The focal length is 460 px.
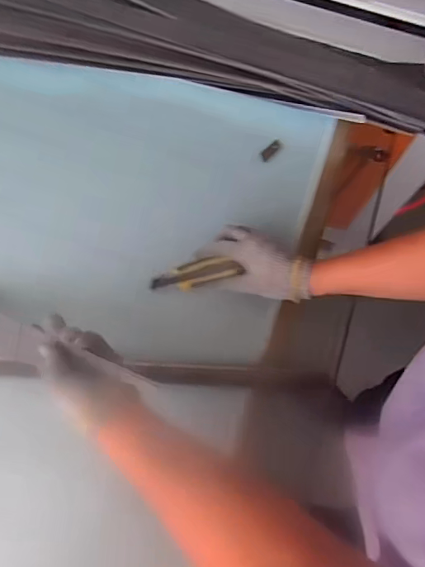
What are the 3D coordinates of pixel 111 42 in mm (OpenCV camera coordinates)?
(-169, -402, 759)

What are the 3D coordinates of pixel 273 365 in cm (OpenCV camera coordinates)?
(7.7, 10.5, 59.7)

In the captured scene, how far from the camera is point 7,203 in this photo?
2.256 feet

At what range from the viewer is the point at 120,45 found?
2.485 ft

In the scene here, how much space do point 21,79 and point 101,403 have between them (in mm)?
566

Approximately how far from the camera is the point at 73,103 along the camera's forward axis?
75.2 centimetres

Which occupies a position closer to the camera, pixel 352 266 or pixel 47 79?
pixel 352 266

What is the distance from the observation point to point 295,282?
0.578m

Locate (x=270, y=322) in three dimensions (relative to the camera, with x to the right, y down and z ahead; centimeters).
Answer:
(7.4, 5.0, 60.5)

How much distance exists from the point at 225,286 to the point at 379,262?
194mm

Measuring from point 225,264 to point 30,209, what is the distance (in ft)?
1.030

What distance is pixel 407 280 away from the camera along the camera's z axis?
0.532 meters

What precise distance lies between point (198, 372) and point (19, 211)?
0.366 meters

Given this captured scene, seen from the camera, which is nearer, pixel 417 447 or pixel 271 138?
pixel 417 447

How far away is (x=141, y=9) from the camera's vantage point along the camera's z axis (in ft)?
2.680

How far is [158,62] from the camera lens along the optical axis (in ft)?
2.480

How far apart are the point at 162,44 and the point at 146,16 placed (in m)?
0.080

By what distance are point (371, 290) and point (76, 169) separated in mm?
489

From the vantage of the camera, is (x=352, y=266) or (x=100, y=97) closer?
(x=352, y=266)

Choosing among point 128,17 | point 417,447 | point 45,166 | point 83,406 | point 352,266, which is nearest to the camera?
point 417,447

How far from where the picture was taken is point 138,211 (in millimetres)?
753

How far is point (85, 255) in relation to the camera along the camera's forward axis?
2.284 ft

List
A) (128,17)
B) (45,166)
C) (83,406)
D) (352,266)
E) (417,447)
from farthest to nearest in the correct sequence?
(128,17)
(45,166)
(352,266)
(83,406)
(417,447)
